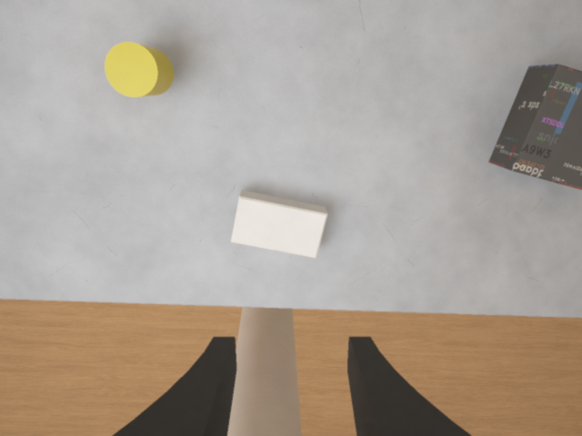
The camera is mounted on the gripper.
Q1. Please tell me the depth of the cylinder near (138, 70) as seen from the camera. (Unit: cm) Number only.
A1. 22.9

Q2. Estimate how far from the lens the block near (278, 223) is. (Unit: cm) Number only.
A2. 28.1

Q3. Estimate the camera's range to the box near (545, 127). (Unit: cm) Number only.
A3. 25.4

